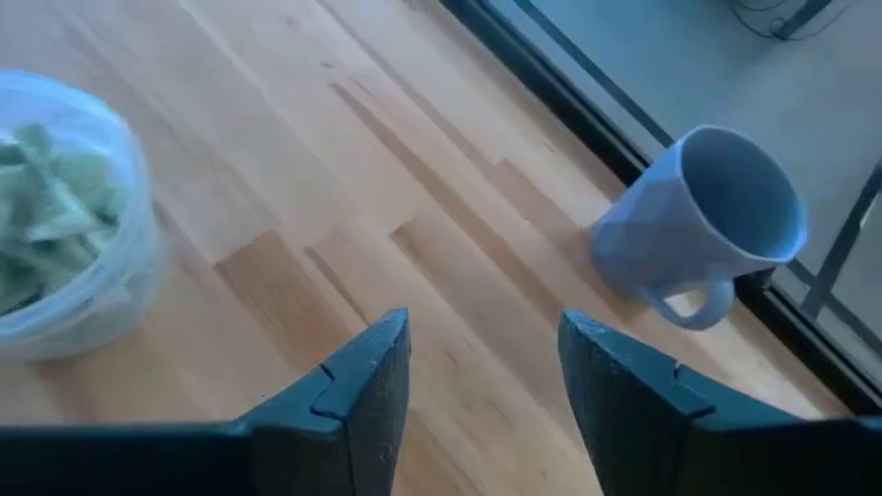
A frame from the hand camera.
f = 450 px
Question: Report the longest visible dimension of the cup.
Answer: 115mm.

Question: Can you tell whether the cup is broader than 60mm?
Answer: Yes.

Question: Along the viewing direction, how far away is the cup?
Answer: 228mm.

